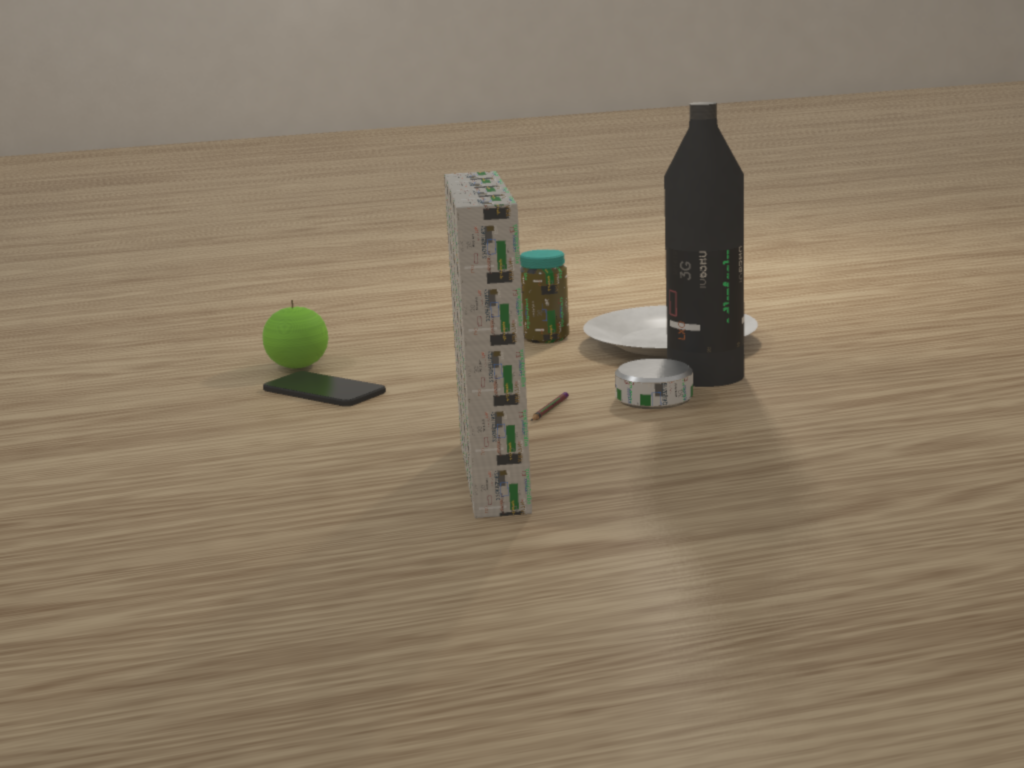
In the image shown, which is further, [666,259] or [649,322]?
[649,322]

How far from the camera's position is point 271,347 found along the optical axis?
5.607 feet

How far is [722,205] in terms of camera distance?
1523 mm

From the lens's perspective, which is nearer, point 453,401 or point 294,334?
point 453,401

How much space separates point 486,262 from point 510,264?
2.0cm

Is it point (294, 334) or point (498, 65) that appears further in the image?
point (498, 65)

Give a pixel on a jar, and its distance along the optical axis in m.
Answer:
(544,296), 1.773 m

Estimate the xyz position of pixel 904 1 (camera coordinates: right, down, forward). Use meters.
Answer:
(1.348, -1.314, 4.813)

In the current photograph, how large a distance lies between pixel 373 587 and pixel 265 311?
1018 millimetres

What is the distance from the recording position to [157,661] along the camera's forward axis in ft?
3.274

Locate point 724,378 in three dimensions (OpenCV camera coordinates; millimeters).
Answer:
(239, -6, 1578)

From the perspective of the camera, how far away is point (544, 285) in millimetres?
1769

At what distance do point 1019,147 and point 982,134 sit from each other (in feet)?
0.916

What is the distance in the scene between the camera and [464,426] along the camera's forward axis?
4.277ft

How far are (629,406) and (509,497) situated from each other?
33.0 centimetres

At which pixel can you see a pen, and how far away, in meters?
[550,406], 1.517 meters

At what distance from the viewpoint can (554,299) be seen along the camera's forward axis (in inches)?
69.97

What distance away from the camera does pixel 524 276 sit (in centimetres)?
177.7

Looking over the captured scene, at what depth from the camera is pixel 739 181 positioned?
5.023ft
